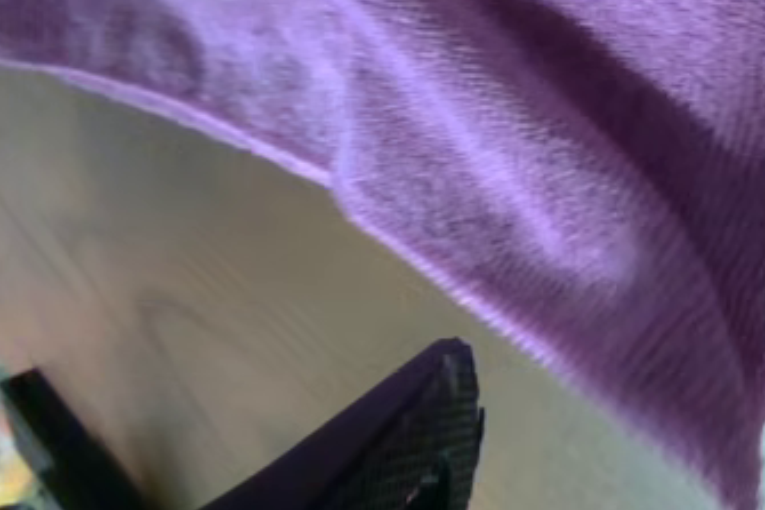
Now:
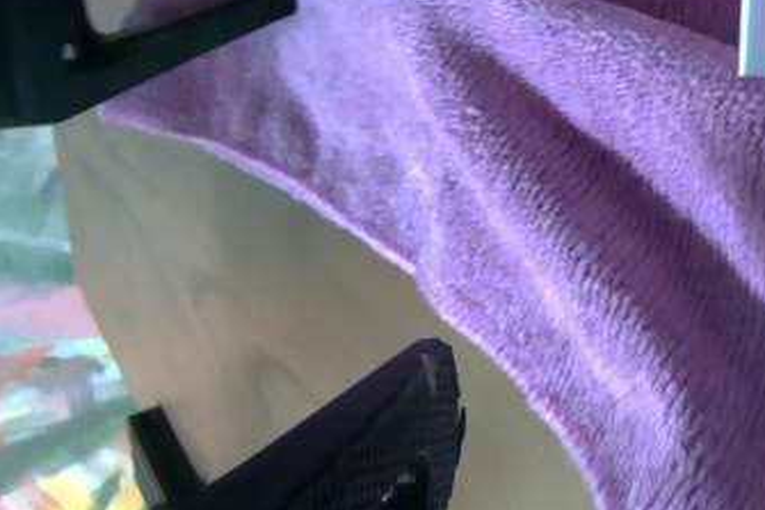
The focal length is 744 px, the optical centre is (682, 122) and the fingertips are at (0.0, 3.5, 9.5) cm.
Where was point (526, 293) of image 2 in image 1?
[454, 181]
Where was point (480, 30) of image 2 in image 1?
out of view
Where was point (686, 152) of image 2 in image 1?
[651, 10]
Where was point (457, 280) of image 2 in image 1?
[367, 175]
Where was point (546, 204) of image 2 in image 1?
[487, 74]
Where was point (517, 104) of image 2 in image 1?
out of view
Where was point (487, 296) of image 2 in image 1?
[401, 188]
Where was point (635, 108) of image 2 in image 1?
out of view
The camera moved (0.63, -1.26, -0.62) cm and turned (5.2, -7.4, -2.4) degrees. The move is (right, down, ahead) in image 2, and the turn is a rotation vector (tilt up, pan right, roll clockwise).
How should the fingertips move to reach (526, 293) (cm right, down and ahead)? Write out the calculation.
Match in image 1: (454, 181)
Lens distortion: small
Corrected for the turn = (454, 181) rotated by (-5.2, 7.4, 2.4) degrees = (550, 239)
Parallax in y = 239 − 293 = -54 px
Pixels from centre = 239 − 122 = 117 px
Depth = (focal length × move down − pixels from centre × move ahead) / parallax = (744 × (-1.26) − 117 × (-0.62)) / (-54) = (-937.44 − (-72.54)) / (-54) = -864.9 / (-54) = 16.0 cm
Right of the camera = (x − centre x) × depth / focal length = (526 − 682) × 16.0 / 744 = -3.4 cm
Down from the camera = (y − centre y) × depth / focal length = (293 − 122) × 16.0 / 744 = 3.7 cm
From the fingertips = (right, down, depth) − fingertips = (-3.4, 3.7, 16.0) − (0.0, 3.5, 9.5) = (-3.4, 0.2, 6.5) cm
Between the fingers? no
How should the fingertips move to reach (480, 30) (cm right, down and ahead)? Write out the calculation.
Match in image 1: out of view, so can't triangulate
Depth ≈ 15.3 cm
Right of the camera = (x − centre x) × depth / focal length = (480 − 682) × 15.3 / 744 = -4.2 cm
Down from the camera = (y − centre y) × depth / focal length = (30 − 122) × 15.3 / 744 = -1.9 cm
From the fingertips = (right, down, depth) − fingertips = (-4.2, -1.9, 15.3) − (0.0, 3.5, 9.5) = (-4.2, -5.4, 5.8) cm
Between the fingers? no
